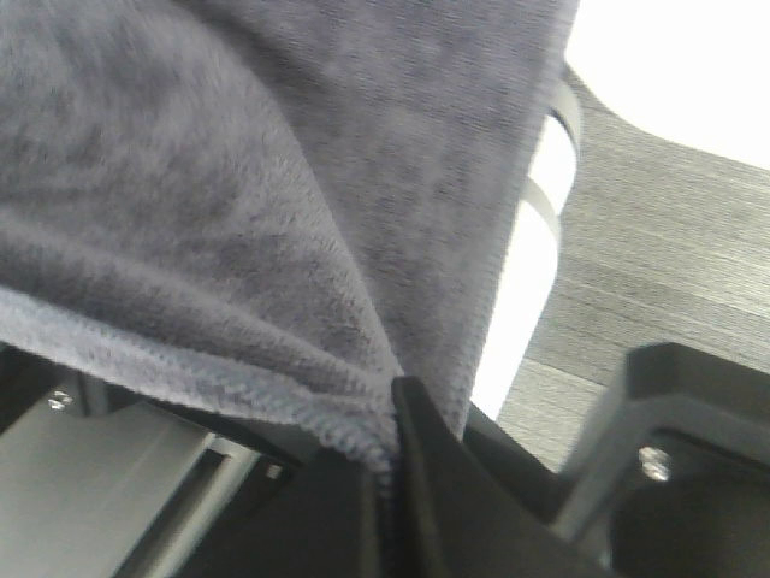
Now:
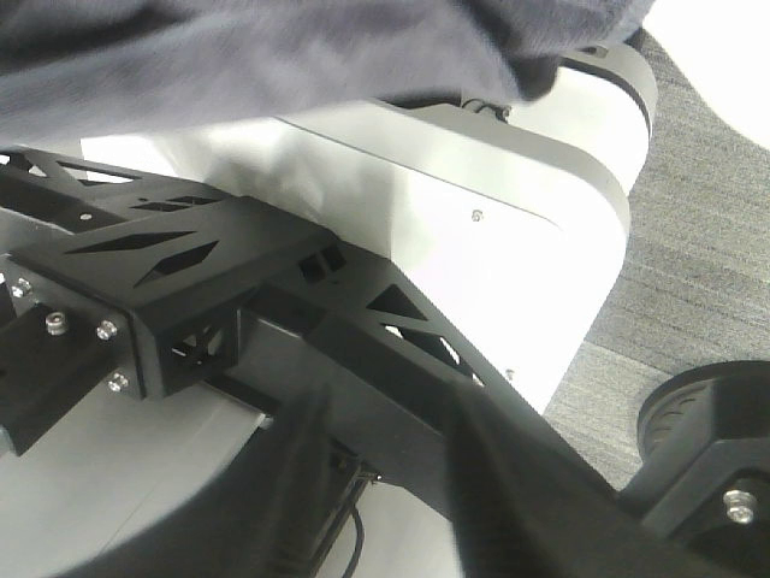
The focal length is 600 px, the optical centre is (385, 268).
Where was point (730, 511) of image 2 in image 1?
[644, 466]
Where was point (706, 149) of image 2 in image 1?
[633, 172]
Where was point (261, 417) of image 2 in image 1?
[211, 436]
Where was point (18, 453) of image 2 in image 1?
out of view
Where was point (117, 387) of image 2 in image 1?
[60, 405]
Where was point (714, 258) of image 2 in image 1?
[647, 275]
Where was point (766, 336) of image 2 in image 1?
[702, 347]
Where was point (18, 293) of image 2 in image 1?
out of view
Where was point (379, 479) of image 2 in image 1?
hidden
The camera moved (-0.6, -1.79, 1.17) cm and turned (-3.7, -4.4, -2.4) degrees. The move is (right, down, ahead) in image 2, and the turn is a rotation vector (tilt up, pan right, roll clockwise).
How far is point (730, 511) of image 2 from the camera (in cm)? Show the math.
In image 1: (644, 466)
Lens distortion: small
Corrected for the turn = (644, 466) rotated by (3.7, 4.4, 2.4) degrees = (687, 442)
Shift in y = 442 - 511 = -69 px
Pixels from centre = 442 - 268 = 174 px
Depth = (focal length * move down - pixels from centre * move ahead) / shift = (600 * (-1.79) - 174 * 1.17) / (-69) = (-1074 - 203.58) / (-69) = -1277.58 / (-69) = 18.5 cm
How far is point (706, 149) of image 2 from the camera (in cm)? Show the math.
In image 1: (633, 172)
Lens distortion: small
Corrected for the turn = (633, 172) rotated by (3.7, 4.4, 2.4) degrees = (697, 140)
Shift in x = 697 - 706 = -9 px, too small to triangulate
Depth by eye ~ 91.3 cm
